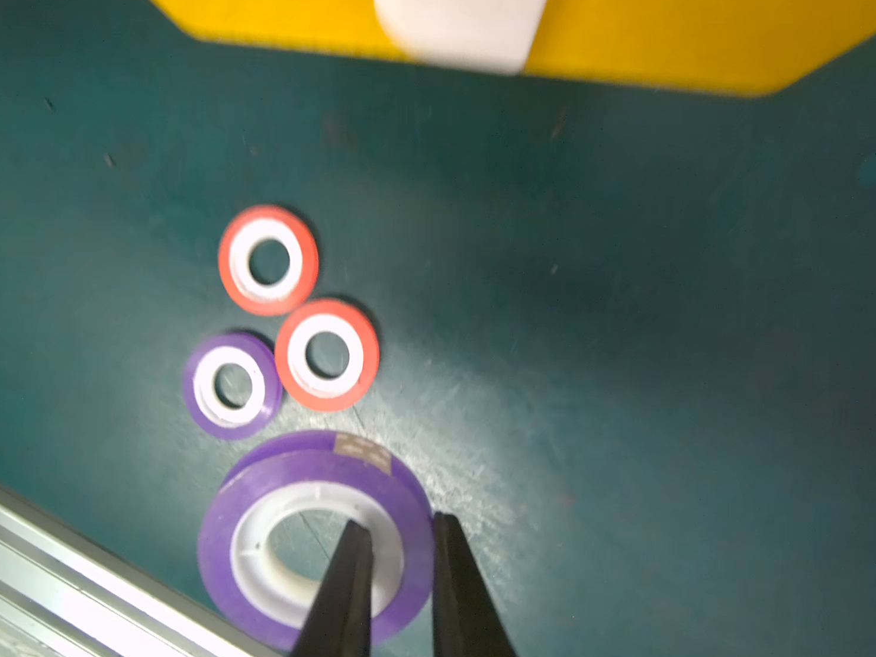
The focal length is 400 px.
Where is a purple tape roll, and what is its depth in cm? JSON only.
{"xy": [236, 348], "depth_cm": 21.6}
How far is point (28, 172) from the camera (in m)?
0.232
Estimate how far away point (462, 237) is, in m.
0.205
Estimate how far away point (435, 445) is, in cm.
21.0
